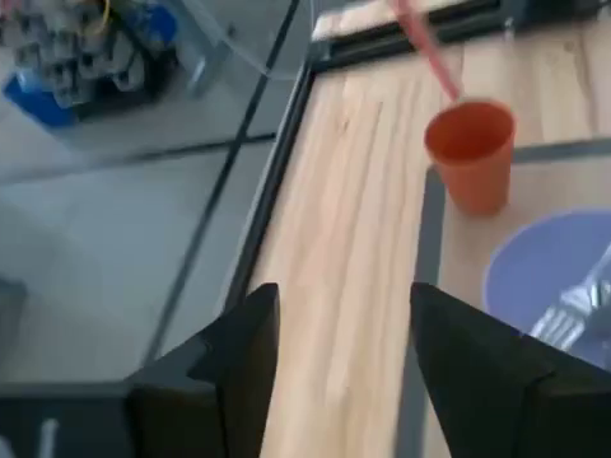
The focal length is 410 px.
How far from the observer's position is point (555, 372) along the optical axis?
0.060m

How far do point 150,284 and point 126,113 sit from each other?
1704mm

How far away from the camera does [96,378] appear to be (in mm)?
1802

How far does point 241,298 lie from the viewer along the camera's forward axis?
20.74 inches

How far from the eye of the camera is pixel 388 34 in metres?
0.678

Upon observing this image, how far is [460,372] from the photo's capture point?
0.078 meters

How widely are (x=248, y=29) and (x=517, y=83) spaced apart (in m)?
2.826

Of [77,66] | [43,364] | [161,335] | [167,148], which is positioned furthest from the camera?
[77,66]

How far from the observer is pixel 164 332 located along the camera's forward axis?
177.6cm

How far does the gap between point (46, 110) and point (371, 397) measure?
386.6 centimetres

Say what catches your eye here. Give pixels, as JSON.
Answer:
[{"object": "orange cup", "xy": [474, 150]}]

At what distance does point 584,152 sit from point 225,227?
1.673 meters

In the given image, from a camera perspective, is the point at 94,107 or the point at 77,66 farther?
the point at 94,107

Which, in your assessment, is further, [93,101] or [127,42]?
[93,101]

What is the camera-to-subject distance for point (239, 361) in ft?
0.219

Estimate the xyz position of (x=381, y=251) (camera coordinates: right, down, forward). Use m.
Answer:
(0.089, 0.026, 0.482)

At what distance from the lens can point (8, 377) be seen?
2077mm

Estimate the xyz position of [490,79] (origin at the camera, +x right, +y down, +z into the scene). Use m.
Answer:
(0.247, -0.200, 0.546)
